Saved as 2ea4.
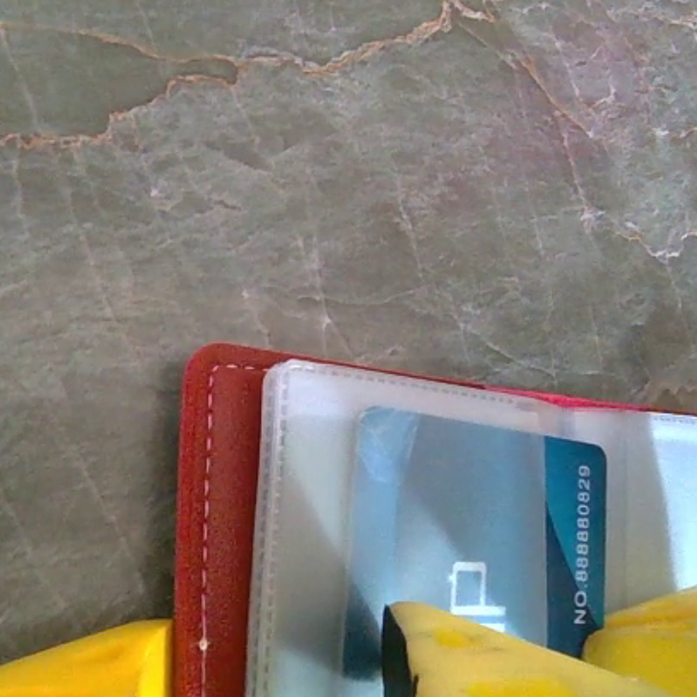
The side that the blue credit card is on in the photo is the right.
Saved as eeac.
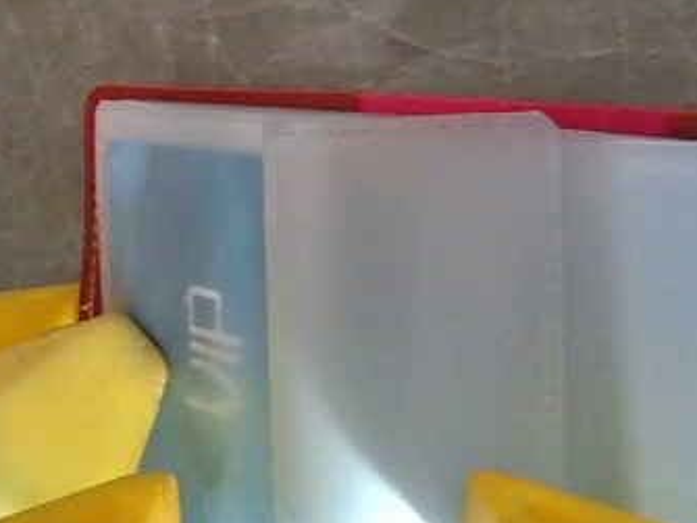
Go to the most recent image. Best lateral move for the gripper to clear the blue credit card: right.
